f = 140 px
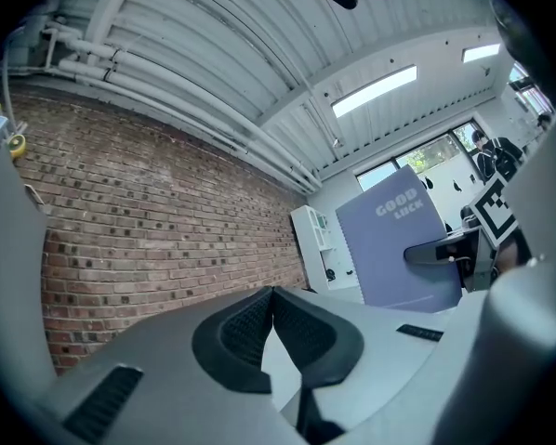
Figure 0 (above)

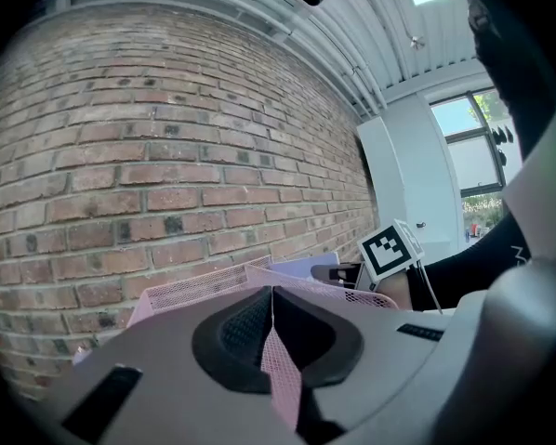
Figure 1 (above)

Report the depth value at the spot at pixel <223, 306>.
Somewhere near 73 millimetres.

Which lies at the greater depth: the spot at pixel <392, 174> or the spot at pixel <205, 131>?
That would be the spot at pixel <392, 174>.

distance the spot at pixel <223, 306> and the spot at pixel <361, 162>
Close to 1566 millimetres.

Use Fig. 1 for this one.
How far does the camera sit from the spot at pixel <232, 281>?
323 millimetres.

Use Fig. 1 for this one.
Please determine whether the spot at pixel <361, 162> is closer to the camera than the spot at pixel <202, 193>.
no

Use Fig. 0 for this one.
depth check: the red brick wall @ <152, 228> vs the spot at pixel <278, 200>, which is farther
Probably the spot at pixel <278, 200>.

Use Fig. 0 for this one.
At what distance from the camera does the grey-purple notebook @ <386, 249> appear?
It's about 214 millimetres away.

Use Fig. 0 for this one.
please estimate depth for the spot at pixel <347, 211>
Maybe 272 millimetres.

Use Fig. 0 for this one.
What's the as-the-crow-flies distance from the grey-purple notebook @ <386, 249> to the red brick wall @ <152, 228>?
The distance is about 1023 millimetres.

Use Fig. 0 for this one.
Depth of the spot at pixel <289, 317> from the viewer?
84 millimetres.

